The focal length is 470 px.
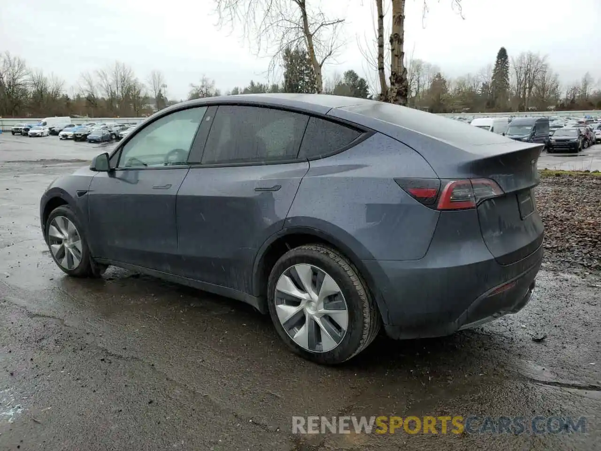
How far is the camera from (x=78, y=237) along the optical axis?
4.51 metres

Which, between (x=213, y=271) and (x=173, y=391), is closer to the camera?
(x=173, y=391)

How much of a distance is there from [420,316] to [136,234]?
2474 millimetres

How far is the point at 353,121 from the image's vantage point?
114 inches

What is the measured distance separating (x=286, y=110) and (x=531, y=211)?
173 centimetres

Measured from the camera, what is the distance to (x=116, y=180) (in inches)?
162

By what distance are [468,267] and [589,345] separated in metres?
1.36

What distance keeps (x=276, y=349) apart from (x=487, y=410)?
136 centimetres

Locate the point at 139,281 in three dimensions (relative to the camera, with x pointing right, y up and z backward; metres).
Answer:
(-1.59, -0.55, -4.64)

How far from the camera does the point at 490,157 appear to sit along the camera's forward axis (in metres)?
2.60

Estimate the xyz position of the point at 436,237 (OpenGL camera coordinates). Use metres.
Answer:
(0.72, -0.06, -2.49)

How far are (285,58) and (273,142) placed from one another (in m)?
15.2

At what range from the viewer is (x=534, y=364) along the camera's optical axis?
2.92m

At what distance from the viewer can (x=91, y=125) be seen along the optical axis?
55906mm

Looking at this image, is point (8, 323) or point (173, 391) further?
point (8, 323)

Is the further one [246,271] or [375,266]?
[246,271]

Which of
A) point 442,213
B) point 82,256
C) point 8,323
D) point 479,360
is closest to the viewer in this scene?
point 442,213

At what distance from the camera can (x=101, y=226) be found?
4234 mm

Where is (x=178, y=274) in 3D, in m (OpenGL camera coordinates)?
(-0.96, -0.39, -3.72)

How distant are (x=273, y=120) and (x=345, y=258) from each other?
3.73 feet

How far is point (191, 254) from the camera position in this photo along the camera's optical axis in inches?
139

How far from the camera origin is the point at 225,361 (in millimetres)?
3047

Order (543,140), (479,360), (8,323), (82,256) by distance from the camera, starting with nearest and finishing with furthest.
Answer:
(479,360)
(8,323)
(82,256)
(543,140)
